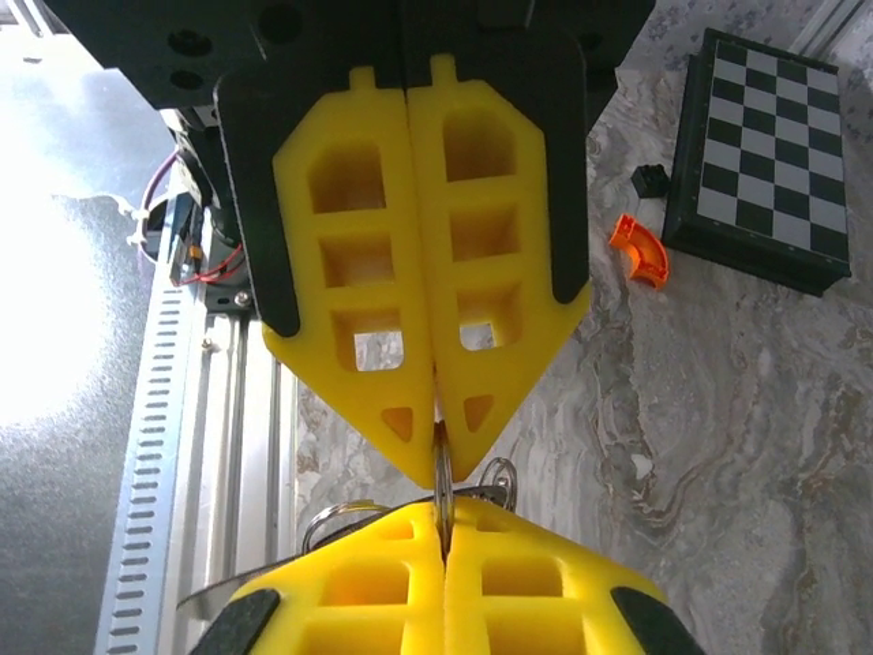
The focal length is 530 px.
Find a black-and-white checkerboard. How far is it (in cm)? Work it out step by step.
Location: (771, 176)
Endpoints: (705, 142), (841, 158)
Size in pixels = sqrt((841 - 705)^2 + (158 - 142)^2) = 137 px
Real size ≈ 16.4 cm
Depth = focal length * real size / size in pixels = 530 * 16.4 / 137 = 63.4 cm
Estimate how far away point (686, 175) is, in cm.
58.1
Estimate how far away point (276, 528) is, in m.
0.404
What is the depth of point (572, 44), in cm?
7.6
